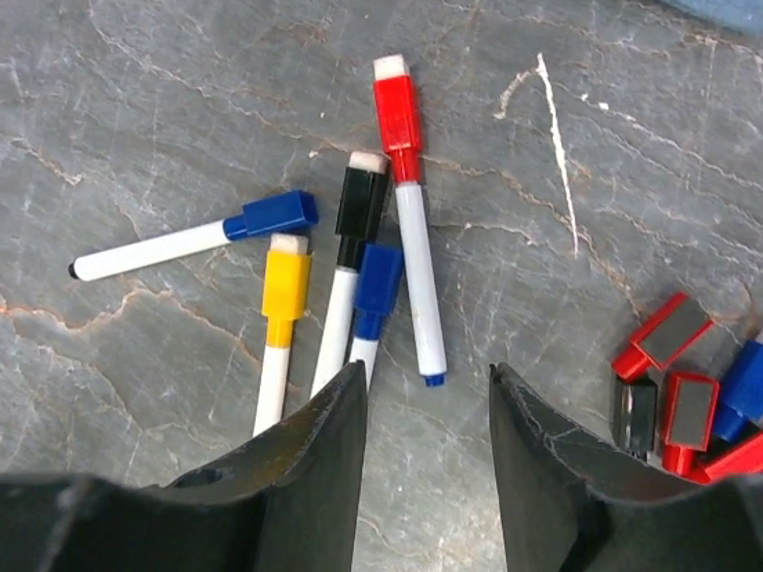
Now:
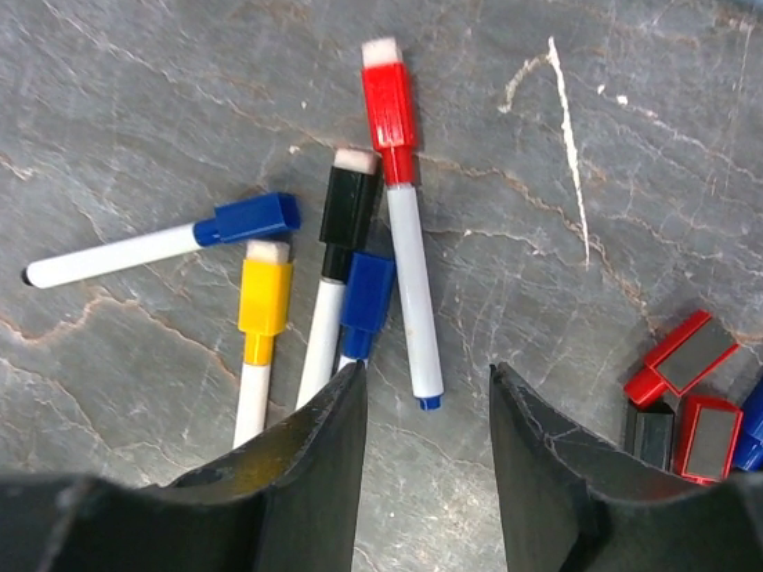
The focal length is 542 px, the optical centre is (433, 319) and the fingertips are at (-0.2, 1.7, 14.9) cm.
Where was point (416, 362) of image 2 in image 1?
[422, 342]
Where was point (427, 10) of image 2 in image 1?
[431, 31]
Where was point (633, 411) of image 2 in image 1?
[620, 385]
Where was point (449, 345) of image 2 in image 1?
[452, 328]
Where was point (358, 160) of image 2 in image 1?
[370, 161]
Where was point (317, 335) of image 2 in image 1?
[332, 320]
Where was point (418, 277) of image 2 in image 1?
[423, 265]
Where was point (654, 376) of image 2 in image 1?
[639, 353]
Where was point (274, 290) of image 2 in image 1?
[294, 279]
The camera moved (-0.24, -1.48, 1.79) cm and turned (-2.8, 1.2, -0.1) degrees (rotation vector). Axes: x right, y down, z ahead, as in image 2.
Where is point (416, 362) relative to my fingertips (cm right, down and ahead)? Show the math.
Same point in image 1: (422, 342)
Lens distortion: small
Without the rotation = (422, 342) rotated by (2.8, -1.2, 0.1) degrees = (411, 315)
Disparity in y = 315 - 362 = -47 px
Pixels from centre = 315 - 319 = -4 px
Depth = (focal length * move down - pixels from centre * move ahead) / disparity = (542 * (-1.48) - (-4) * 1.79) / (-47) = (-802.16 - (-7.16)) / (-47) = -795 / (-47) = 16.9 cm
Right of the camera = (x - centre x) * depth / focal length = (416 - 433) * 16.9 / 542 = -0.5 cm
Down from the camera = (y - centre y) * depth / focal length = (362 - 319) * 16.9 / 542 = 1.3 cm
Offset = (right, down, depth) - fingertips = (-0.5, 1.3, 16.9) - (-0.2, 1.7, 14.9) = (-0.3, -0.4, 2.0) cm
Between the fingers? maybe
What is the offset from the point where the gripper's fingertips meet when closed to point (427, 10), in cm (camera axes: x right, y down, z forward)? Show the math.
Same point in image 1: (431, 31)
Lens distortion: small
Without the rotation = (431, 31) rotated by (2.8, -1.2, 0.1) degrees = (420, -4)
Disparity in y = -4 - 10 = -14 px
Pixels from centre = -4 - 319 = -323 px
Depth = (focal length * move down - pixels from centre * move ahead) / disparity = (542 * (-1.48) - (-323) * 1.79) / (-14) = (-802.16 - (-578.17)) / (-14) = -223.99 / (-14) = 16.0 cm
Right of the camera = (x - centre x) * depth / focal length = (427 - 433) * 16.0 / 542 = -0.2 cm
Down from the camera = (y - centre y) * depth / focal length = (10 - 319) * 16.0 / 542 = -9.1 cm
Offset = (right, down, depth) - fingertips = (-0.2, -9.1, 16.0) - (-0.2, 1.7, 14.9) = (0.0, -10.8, 1.1) cm
Between the fingers? no
